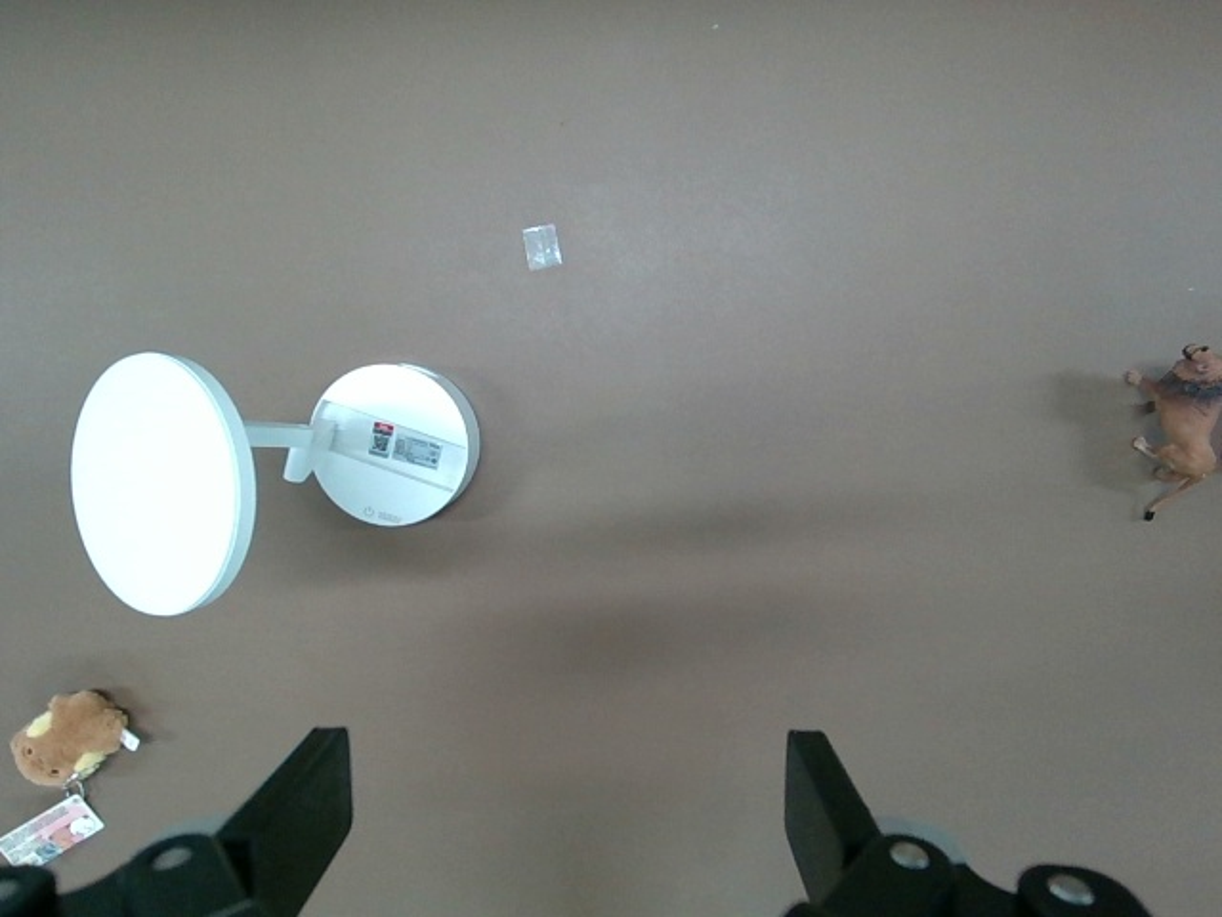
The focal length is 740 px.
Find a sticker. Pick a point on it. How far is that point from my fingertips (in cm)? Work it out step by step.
Where the fingertips would meet: pixel (570, 746), depth ≈ 16.4 cm
Sticker: pixel (69, 822), depth ≈ 61.1 cm
Forward = object depth - fingertip depth = 61.1 - 16.4 = 44.7 cm
Right of the fingertips ≈ -44.5 cm
Down from the fingertips ≈ 23.3 cm
Straight-line distance = sqrt(forward^2 + right^2 + down^2) = sqrt(44.7^2 + (-44.5)^2 + 23.3^2) = 67.2 cm
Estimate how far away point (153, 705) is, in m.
0.602
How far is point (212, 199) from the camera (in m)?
0.544
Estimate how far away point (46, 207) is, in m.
0.551
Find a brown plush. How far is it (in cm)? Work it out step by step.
Pixel: (73, 736)
Edges: (44, 712), (97, 768)
Span in the image = sqrt((97 - 44)^2 + (768 - 712)^2) = 77 px
Actual span ≈ 5.9 cm
Depth = focal length * actual span / span in the image = 740 * 5.9 / 77 = 56.7 cm
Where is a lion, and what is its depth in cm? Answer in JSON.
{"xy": [1186, 400], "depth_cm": 49.3}
